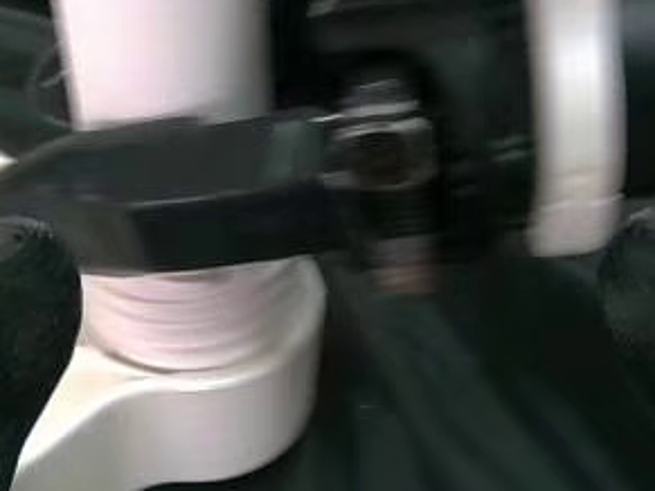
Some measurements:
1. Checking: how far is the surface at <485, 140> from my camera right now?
approx. 0.132 m
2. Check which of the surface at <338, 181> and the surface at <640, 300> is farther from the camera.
the surface at <338, 181>
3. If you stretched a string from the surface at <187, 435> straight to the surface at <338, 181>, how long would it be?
approx. 0.086 m
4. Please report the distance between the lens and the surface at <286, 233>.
approx. 0.137 m
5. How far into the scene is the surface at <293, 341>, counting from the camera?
approx. 0.198 m
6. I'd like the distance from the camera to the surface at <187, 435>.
approx. 0.194 m
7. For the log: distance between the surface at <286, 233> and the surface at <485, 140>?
approx. 0.032 m
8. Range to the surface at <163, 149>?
approx. 0.140 m
